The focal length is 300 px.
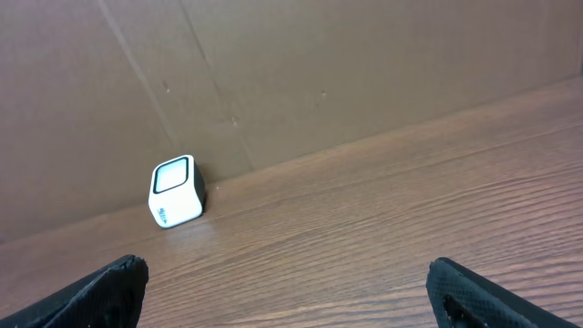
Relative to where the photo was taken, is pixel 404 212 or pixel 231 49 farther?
pixel 231 49

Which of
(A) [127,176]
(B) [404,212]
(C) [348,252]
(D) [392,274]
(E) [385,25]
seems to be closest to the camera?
(D) [392,274]

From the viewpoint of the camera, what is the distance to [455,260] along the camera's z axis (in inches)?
11.52

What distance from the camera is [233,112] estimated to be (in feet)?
2.007

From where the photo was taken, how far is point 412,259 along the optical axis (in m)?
0.311

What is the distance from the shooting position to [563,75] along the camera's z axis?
0.549 meters

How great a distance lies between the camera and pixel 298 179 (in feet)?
1.822

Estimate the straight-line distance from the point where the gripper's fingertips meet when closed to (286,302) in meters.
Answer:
0.248

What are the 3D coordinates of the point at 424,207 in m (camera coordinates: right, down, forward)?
(0.173, 0.056, 0.374)

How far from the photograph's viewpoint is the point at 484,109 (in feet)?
1.815

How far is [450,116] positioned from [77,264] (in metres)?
0.764

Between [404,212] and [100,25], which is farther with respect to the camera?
[100,25]

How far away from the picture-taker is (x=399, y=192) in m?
0.418

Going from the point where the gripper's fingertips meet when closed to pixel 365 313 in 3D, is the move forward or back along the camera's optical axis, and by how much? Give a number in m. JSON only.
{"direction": "forward", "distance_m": 0.180}

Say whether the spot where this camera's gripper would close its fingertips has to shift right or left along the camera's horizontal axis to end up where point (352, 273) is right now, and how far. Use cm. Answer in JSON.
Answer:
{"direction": "right", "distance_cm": 7.0}

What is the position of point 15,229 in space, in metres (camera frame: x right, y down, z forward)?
(-0.742, 0.180, 0.793)

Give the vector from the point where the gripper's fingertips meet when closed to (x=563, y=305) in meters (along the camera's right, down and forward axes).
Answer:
(0.212, 0.076, 0.133)

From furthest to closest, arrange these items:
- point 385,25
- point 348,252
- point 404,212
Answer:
1. point 385,25
2. point 404,212
3. point 348,252

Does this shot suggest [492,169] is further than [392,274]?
Yes

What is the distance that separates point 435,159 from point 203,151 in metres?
0.462

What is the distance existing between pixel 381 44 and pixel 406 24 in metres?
0.053

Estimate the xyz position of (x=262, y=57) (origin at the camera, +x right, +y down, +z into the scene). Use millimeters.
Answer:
(-49, -199, 561)

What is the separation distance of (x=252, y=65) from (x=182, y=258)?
366mm

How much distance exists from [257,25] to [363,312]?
0.487 meters

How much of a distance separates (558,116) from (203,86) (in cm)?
61.1

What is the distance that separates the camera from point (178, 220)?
545mm

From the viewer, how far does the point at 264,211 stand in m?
0.491
